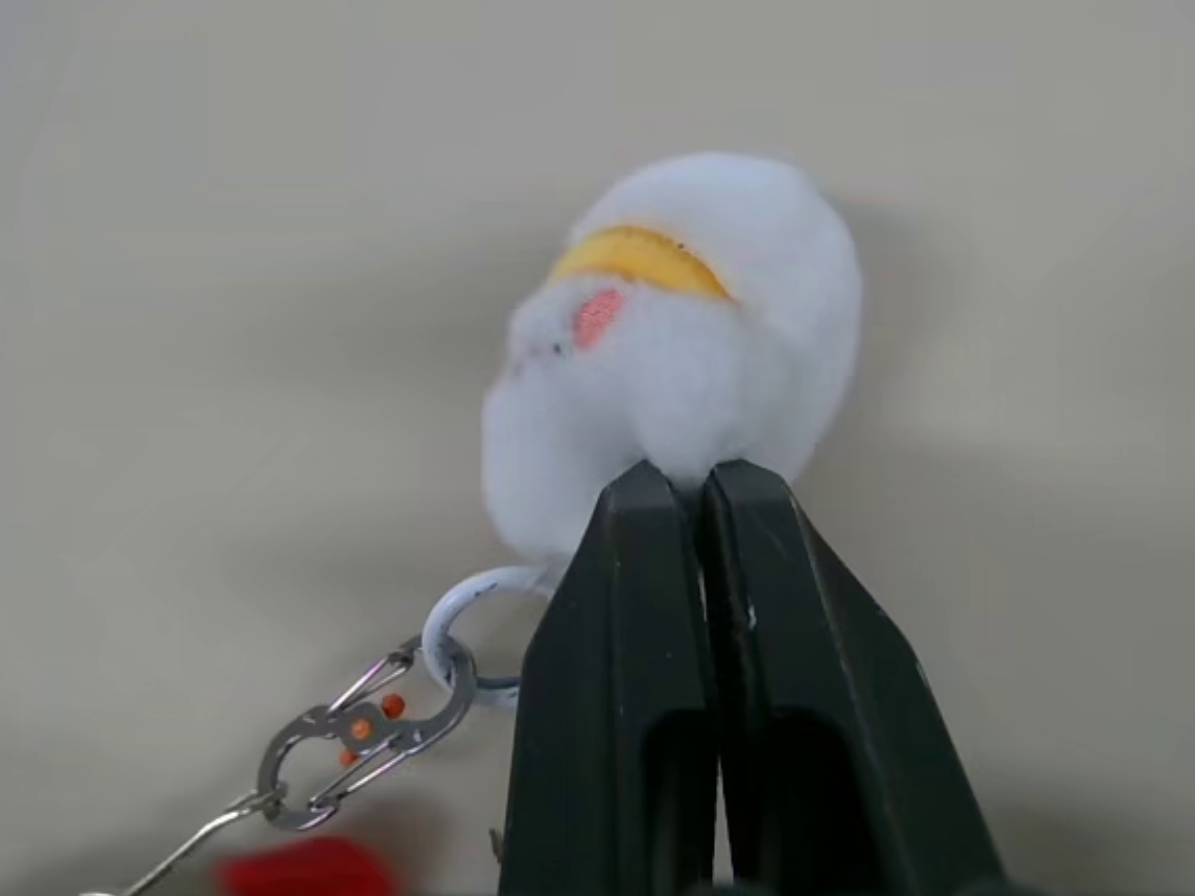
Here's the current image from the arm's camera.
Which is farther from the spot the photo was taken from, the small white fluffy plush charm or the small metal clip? The small metal clip
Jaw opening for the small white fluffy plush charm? 5.3 centimetres
